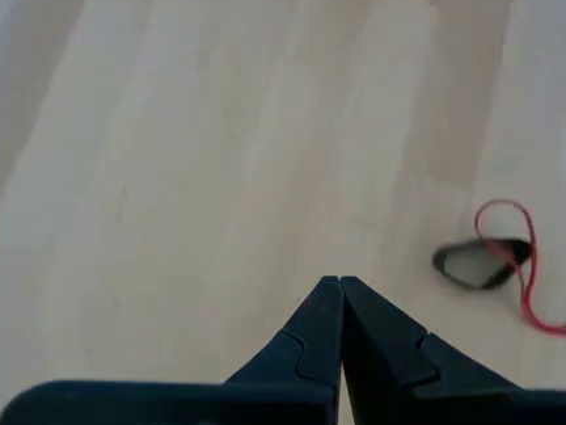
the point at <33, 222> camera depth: 26 centimetres
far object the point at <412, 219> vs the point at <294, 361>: the point at <412, 219>
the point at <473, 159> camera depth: 27 centimetres
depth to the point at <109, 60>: 28 centimetres
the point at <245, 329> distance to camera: 25 centimetres
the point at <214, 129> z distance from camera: 27 centimetres
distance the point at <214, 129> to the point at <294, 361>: 23 centimetres
